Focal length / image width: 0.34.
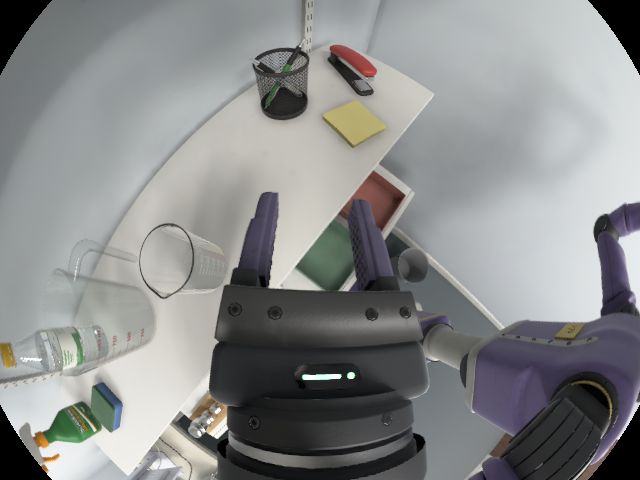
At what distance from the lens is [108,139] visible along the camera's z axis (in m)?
0.17

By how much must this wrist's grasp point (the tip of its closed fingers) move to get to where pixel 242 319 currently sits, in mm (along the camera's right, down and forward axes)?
(-21, 45, -68)

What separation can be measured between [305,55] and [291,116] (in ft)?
0.34

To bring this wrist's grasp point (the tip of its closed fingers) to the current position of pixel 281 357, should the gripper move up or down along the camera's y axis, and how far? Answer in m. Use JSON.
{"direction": "down", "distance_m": 0.054}

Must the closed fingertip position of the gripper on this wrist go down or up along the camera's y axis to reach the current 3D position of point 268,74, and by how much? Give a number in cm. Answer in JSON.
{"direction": "up", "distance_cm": 19.7}

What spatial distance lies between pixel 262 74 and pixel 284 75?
3.1 cm

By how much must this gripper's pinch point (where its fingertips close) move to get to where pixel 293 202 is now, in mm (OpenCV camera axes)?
(-33, -30, 160)

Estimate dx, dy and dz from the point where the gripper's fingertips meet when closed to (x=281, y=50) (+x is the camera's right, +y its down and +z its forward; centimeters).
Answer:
(-5.6, -27.2, 11.2)

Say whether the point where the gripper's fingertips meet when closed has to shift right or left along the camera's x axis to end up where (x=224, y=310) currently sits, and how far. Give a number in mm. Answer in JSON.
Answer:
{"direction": "left", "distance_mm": 27}

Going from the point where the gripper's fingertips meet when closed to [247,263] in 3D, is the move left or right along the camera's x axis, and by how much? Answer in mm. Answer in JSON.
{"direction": "left", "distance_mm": 27}

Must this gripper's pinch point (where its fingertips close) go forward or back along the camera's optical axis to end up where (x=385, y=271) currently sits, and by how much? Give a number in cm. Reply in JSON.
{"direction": "back", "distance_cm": 3.6}

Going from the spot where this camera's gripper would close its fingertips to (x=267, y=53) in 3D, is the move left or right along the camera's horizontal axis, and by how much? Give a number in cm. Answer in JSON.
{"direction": "left", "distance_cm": 7.7}

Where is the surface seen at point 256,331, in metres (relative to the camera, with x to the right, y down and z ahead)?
(-0.019, 0.027, 0.059)

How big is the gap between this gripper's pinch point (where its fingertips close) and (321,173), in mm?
187

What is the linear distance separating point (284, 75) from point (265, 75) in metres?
0.03

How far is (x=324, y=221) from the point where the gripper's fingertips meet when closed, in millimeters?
157

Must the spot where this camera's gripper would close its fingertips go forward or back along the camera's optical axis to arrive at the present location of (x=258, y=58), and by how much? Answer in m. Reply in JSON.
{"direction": "forward", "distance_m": 0.105}

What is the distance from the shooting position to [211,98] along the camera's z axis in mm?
294

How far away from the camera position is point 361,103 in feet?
1.10

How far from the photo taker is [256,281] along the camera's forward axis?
8.0 centimetres
